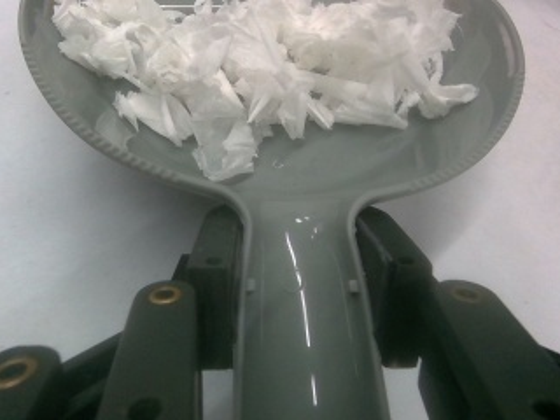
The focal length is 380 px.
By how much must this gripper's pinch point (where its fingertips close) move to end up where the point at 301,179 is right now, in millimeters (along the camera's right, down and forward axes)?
(4, -17, 4)

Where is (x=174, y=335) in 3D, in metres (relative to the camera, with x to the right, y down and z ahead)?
(-0.017, 0.020, 0.058)

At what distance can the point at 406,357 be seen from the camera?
0.240 feet

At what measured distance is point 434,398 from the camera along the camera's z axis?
0.203 feet

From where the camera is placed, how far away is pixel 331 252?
0.277 ft

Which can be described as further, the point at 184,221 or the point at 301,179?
the point at 184,221

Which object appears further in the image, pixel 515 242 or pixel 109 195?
pixel 515 242

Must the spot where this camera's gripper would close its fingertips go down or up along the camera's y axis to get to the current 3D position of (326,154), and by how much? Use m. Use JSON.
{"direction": "up", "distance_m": 0.026}

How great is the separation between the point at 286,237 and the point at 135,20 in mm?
99

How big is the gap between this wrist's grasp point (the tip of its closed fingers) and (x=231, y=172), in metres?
0.025

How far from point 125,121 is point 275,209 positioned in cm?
5.6

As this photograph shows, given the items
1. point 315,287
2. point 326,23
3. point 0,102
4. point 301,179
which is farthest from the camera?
point 0,102

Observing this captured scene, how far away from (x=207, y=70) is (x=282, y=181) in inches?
1.66

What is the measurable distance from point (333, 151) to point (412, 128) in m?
0.033

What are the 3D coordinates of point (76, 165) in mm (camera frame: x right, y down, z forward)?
(-84, -18, 151)

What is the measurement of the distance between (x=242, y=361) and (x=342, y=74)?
0.346ft

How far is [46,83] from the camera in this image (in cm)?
9.1

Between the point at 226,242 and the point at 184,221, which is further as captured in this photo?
the point at 184,221

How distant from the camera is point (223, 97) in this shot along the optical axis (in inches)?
4.53

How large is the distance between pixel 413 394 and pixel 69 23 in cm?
15.4

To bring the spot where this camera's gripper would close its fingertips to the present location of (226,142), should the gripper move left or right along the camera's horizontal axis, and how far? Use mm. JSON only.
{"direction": "left", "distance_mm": 19}

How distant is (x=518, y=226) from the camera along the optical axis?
0.177 metres

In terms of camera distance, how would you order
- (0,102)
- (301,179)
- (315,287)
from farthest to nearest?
(0,102) > (301,179) > (315,287)

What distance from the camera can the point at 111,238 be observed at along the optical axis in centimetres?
13.8

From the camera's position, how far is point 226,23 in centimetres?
12.8

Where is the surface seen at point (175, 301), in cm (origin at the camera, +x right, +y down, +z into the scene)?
(-1.8, 1.6, 6.5)

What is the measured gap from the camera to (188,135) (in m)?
0.115
